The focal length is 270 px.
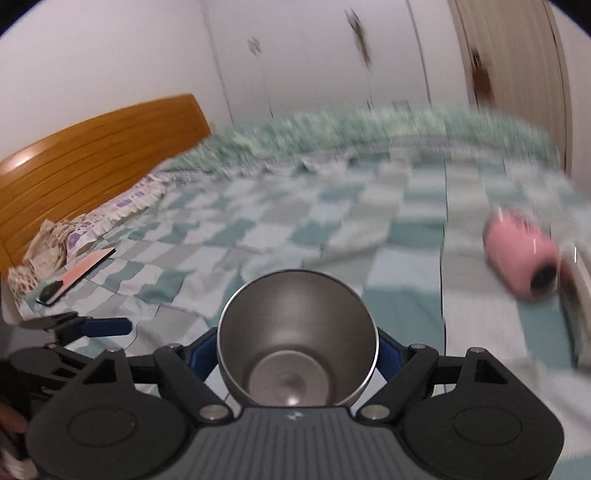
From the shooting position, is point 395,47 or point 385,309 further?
point 395,47

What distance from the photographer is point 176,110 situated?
1634mm

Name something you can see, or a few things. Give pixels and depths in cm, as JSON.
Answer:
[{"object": "pink cup", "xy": [521, 264], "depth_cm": 24.3}]

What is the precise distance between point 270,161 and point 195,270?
70.3 cm

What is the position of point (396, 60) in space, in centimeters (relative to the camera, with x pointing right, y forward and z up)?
(70.8, 146.9, 149.3)

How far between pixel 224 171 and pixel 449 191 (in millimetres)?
842

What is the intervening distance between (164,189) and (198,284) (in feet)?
2.998

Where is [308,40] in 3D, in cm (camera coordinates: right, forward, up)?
(7.9, 160.3, 176.9)

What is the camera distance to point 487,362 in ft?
0.238

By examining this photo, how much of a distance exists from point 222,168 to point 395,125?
0.730 meters

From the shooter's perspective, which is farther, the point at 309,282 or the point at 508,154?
the point at 508,154

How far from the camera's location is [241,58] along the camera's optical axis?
1879 mm

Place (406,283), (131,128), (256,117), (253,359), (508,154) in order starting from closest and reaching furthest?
(253,359) → (406,283) → (508,154) → (131,128) → (256,117)

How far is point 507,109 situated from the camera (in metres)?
1.298

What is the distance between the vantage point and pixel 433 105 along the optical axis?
156.5cm

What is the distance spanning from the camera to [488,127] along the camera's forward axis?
0.676 metres

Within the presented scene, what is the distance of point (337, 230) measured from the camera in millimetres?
489

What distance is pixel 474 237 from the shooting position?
0.382 meters
